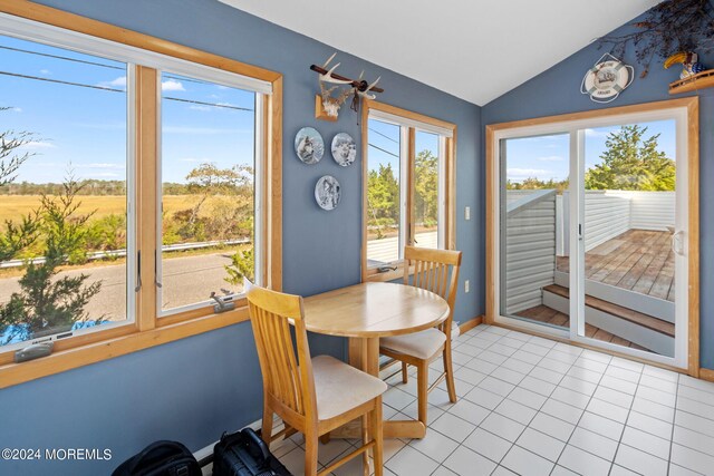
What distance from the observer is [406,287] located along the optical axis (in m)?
2.51

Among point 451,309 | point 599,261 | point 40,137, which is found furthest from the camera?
point 599,261

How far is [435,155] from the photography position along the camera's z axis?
3.48m

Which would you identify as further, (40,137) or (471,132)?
(471,132)

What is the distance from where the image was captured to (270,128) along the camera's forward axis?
2.09 metres

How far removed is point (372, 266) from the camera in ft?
9.40

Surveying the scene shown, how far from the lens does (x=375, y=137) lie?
2824mm

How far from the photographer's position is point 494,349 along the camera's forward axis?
3.28 m

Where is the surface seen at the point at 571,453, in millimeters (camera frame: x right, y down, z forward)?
(1159, 1162, 1927)

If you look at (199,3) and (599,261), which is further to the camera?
(599,261)

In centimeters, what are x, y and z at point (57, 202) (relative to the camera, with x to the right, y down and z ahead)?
(-126, -15, 150)

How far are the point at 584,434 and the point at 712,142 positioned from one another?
2329 mm

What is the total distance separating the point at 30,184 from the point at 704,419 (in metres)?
3.80

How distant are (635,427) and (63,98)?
135 inches

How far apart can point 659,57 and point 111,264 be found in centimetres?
400

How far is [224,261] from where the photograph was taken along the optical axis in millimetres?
2041

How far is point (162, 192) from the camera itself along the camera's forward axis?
69.1 inches

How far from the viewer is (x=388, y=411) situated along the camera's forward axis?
2299mm

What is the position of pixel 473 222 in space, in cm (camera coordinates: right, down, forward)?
(125, -17, 383)

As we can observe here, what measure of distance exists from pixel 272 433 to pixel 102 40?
84.2 inches

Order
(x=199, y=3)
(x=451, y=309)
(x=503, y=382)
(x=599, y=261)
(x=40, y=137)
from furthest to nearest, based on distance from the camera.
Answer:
(x=599, y=261), (x=503, y=382), (x=451, y=309), (x=199, y=3), (x=40, y=137)

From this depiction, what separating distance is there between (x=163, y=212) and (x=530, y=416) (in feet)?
8.07
